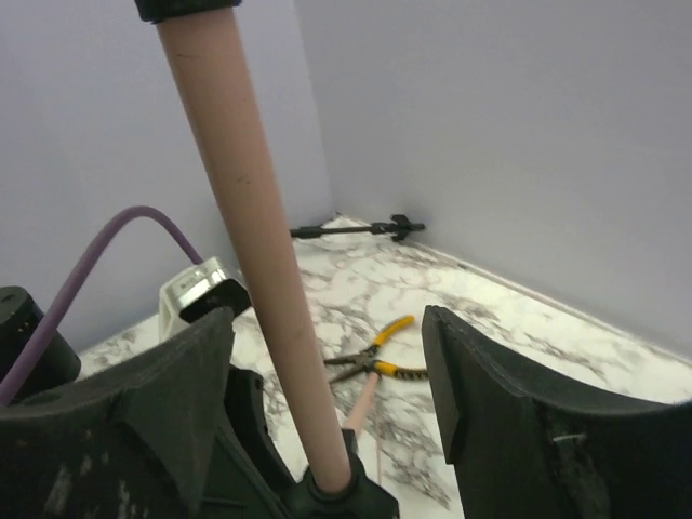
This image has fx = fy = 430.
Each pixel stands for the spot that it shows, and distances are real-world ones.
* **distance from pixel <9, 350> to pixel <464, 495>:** 228 mm
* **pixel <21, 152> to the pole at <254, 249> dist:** 631 mm
